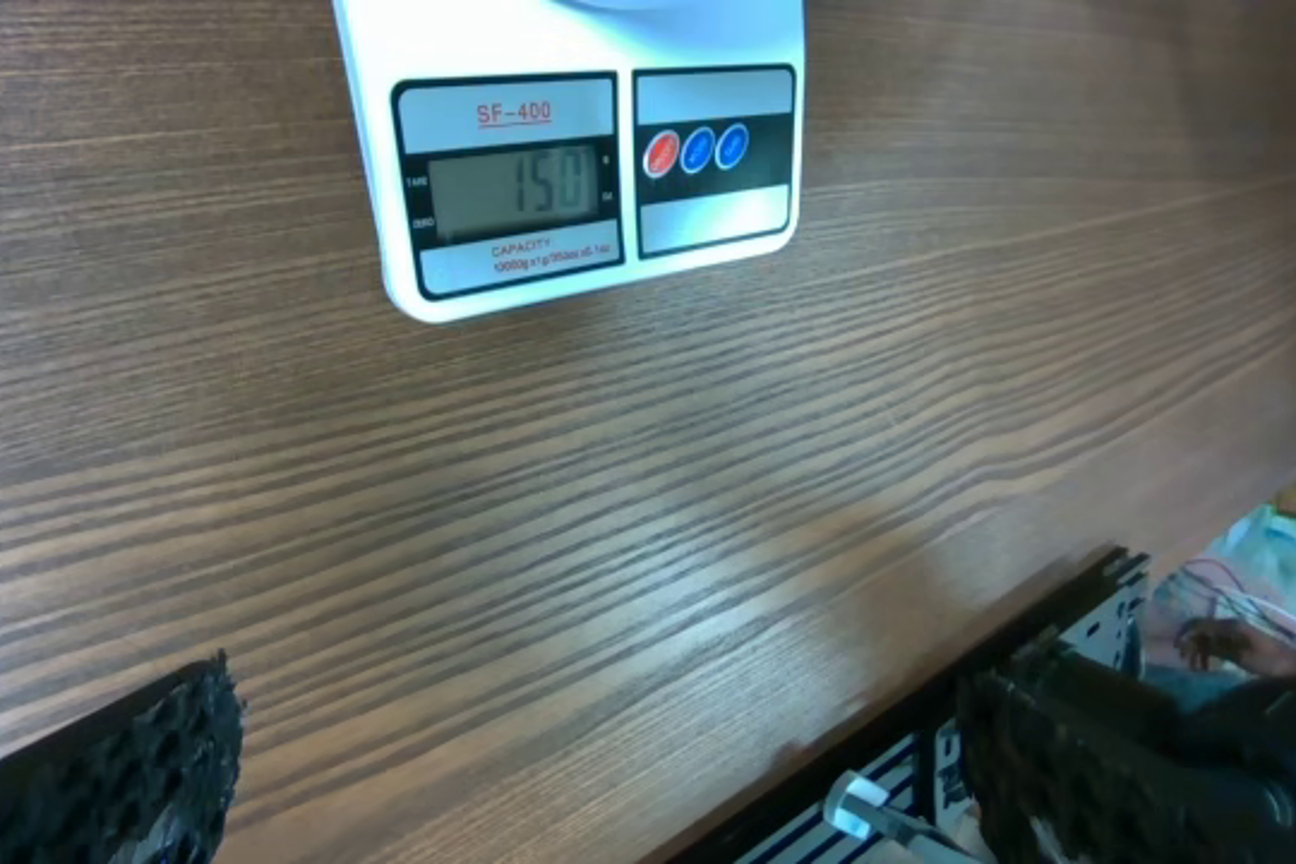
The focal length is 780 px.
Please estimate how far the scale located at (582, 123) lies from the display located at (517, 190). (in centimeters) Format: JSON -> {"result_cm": 2.7}
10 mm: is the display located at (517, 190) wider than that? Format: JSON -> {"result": true}
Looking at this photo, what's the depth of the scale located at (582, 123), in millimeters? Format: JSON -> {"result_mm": 219}
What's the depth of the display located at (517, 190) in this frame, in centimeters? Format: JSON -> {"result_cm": 21.4}
